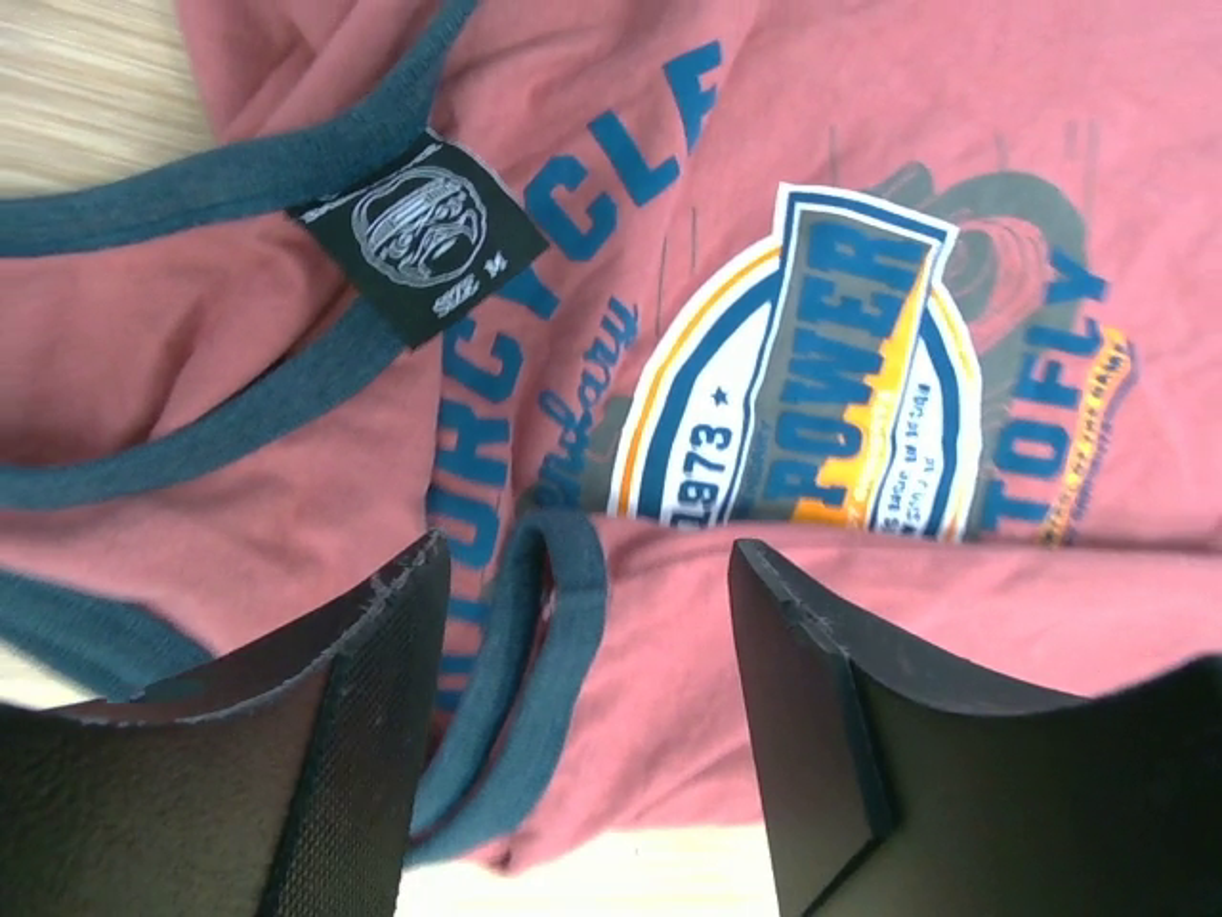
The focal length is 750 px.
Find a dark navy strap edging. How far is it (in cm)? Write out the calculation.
Location: (455, 820)
Endpoints: (460, 854), (582, 516)
Size in pixels = √((582 - 460)² + (854 - 516)²) = 359 px
True size ≈ 9.9 cm
Distance = focal length · true size / size in pixels = 750 · 9.9 / 359 = 20.7 cm
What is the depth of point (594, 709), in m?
0.218
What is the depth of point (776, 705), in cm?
11.4
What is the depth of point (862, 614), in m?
0.104
